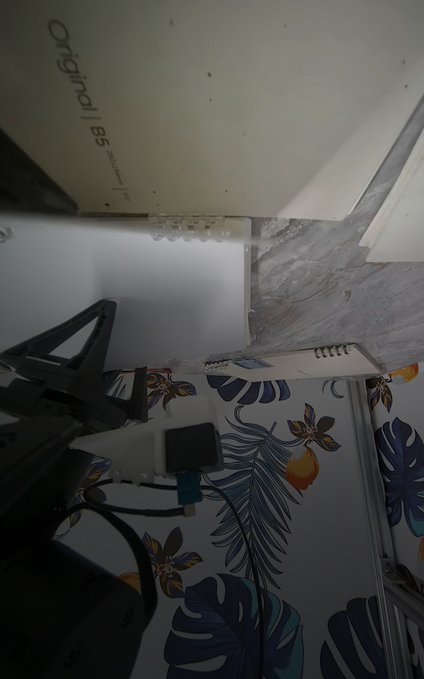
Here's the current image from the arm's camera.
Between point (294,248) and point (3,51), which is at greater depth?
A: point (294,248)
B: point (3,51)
A
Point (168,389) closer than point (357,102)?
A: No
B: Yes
A
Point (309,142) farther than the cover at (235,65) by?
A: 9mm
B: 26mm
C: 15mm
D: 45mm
B
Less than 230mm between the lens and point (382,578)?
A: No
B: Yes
A
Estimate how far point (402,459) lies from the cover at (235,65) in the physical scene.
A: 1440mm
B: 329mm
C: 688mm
C
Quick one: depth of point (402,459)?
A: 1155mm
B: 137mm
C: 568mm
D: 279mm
C
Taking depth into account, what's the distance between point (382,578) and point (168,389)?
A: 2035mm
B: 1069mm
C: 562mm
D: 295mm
C
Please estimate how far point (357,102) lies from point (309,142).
21mm
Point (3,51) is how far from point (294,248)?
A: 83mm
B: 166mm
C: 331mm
B
